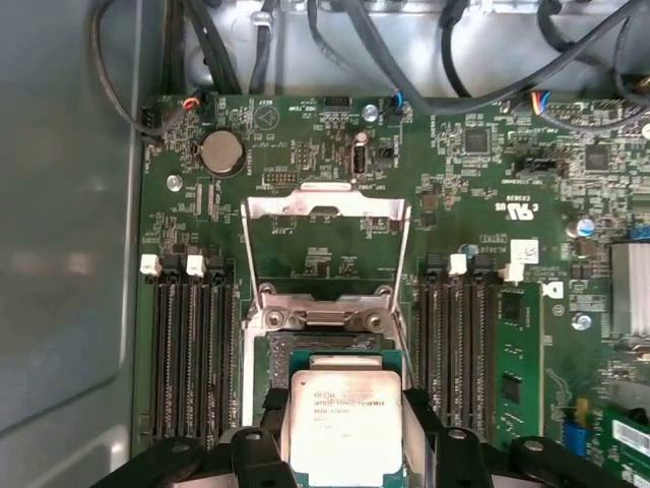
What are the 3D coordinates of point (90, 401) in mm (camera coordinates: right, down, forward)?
(-93, 61, 160)

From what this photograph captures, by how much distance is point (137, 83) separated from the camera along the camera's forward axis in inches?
7.54

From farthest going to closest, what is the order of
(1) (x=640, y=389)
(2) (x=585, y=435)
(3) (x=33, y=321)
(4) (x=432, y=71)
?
(4) (x=432, y=71) → (2) (x=585, y=435) → (1) (x=640, y=389) → (3) (x=33, y=321)

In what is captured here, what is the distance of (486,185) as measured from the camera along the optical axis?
19.3cm

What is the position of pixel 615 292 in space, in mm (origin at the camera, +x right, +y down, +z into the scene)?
(136, 20, 185)

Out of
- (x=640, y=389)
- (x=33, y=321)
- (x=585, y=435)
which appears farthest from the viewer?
(x=585, y=435)

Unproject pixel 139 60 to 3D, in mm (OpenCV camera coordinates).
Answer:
(-88, -91, 192)

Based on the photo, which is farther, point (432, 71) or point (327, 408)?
point (432, 71)

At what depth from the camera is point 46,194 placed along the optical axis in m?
0.134

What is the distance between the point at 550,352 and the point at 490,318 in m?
0.035

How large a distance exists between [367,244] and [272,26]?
128mm

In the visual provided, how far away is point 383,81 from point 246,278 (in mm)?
123

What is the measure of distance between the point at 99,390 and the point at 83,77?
0.410 ft

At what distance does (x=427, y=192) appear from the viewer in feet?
0.632

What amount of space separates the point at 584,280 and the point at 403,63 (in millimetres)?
140

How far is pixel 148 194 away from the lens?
19.5cm

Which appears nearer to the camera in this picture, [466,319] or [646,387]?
[646,387]

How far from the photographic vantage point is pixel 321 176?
194mm

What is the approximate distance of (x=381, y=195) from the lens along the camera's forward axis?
7.64 inches

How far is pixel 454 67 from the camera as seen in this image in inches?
8.21

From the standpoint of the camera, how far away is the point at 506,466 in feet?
0.342

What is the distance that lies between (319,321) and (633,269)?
142 mm
